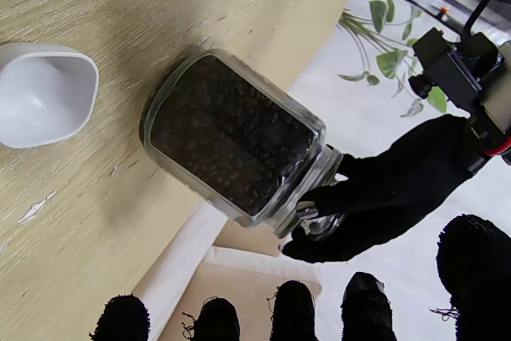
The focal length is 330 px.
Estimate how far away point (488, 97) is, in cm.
21.4
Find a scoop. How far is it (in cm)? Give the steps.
Location: (26, 95)
Edges: (1, 45), (1, 143)
Apparent size = 143 − 45 = 98 px
True size ≈ 3.7 cm
Distance from the camera = focal length × true size ÷ apparent size = 330 × 3.7 ÷ 98 = 12.5 cm
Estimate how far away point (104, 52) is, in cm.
18.3
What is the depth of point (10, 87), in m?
0.131
